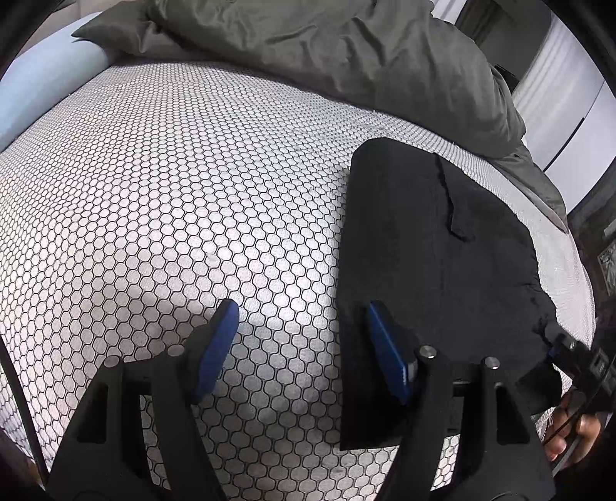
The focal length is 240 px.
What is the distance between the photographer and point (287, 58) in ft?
1.088

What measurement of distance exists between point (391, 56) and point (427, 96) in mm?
112

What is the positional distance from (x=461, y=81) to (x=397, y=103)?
173 mm

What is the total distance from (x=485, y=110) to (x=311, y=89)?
0.410m

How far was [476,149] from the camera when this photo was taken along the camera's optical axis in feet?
1.485

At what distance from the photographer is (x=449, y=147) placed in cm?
43.0

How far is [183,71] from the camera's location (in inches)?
12.05

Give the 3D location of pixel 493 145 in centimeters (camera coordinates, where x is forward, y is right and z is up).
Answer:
(43.1, 50.0, 27.2)

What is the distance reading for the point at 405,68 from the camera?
330mm

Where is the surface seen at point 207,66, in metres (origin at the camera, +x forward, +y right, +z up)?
(0.337, -0.190, 0.359)

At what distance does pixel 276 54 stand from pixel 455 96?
1.231 feet

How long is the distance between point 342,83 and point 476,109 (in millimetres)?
320

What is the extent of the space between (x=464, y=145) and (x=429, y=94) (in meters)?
0.177

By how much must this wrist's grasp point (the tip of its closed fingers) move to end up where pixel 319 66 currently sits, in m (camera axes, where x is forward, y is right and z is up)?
(0.210, 0.029, 0.366)

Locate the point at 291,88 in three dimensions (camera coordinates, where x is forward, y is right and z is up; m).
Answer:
(0.359, -0.022, 0.288)

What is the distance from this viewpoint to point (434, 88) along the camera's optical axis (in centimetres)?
34.9

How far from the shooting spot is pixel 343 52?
322 mm

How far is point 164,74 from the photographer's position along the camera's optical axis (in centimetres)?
28.8

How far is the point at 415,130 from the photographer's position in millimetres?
416
